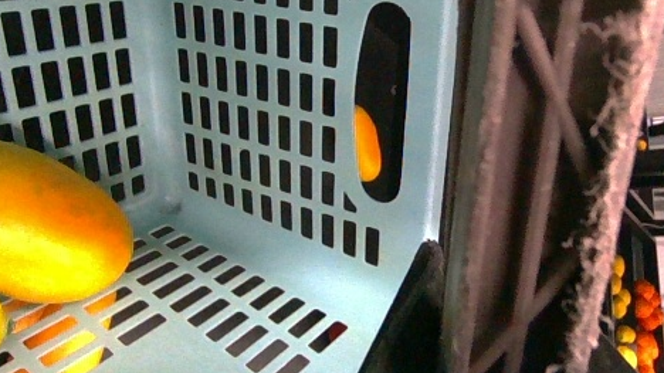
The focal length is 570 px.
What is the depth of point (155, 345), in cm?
27.8
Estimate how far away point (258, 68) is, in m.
0.306
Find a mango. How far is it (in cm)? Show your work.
Position in the image: (33, 223)
Edges: (47, 156), (47, 302)
Size in pixels = 302 - 156 = 146 px
True size: about 6.9 cm
Depth = focal length * true size / size in pixels = 570 * 6.9 / 146 = 26.9 cm
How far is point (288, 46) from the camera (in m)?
0.286
